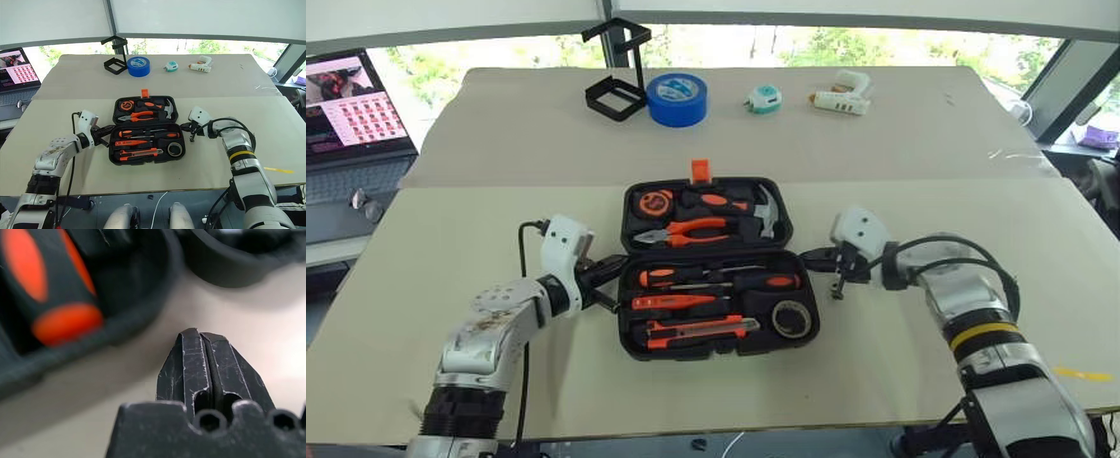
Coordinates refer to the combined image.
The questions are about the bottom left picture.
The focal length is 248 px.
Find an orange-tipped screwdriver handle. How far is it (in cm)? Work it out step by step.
Position in the image: (41, 283)
Edge pixels: (4, 274), (71, 241)
Size in pixels = sqrt((71 - 4)**2 + (274 - 241)**2) = 75 px
True size ~ 2.5 cm
Distance from the camera = focal length * true size / size in pixels = 248 * 2.5 / 75 = 8.3 cm
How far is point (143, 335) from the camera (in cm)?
9.9
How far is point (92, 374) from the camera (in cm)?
9.1
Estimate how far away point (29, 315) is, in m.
0.075
